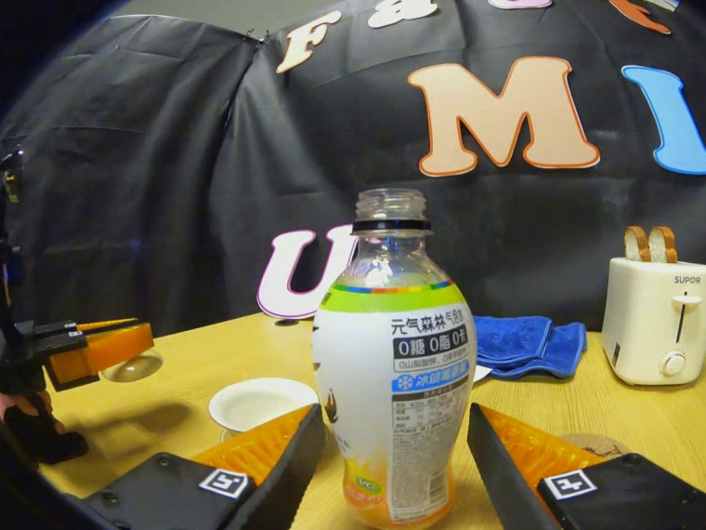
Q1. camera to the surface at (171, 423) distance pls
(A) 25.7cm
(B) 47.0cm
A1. (A)

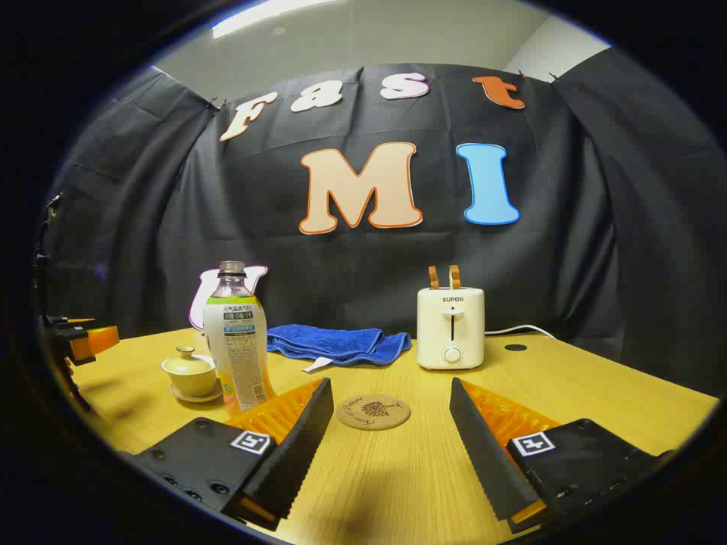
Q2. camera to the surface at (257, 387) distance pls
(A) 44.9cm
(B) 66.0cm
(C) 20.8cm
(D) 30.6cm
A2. (C)

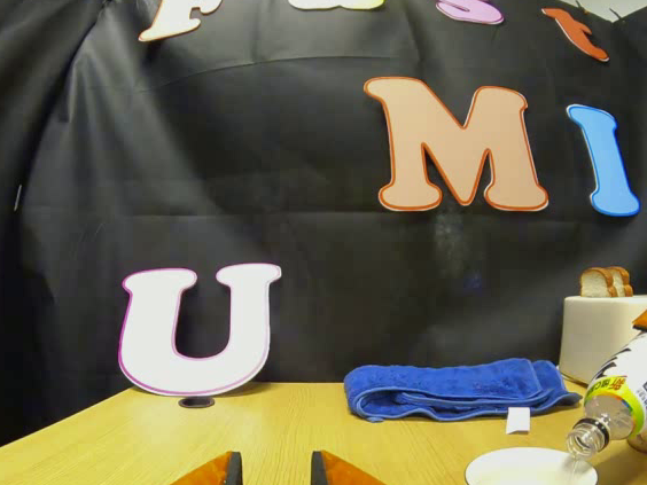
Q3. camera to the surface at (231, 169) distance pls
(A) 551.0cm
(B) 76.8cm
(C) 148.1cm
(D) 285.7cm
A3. (B)

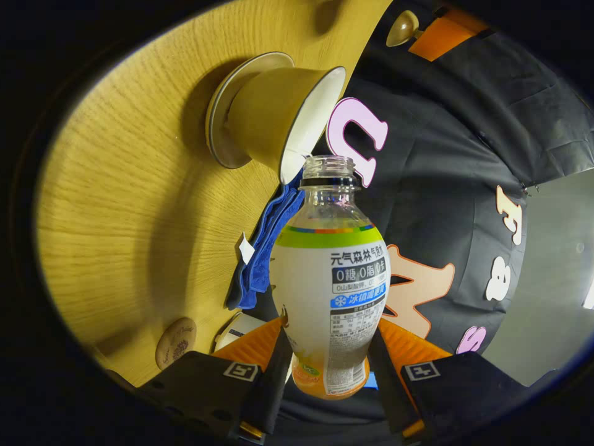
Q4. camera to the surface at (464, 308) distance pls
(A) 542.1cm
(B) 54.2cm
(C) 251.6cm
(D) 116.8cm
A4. (B)

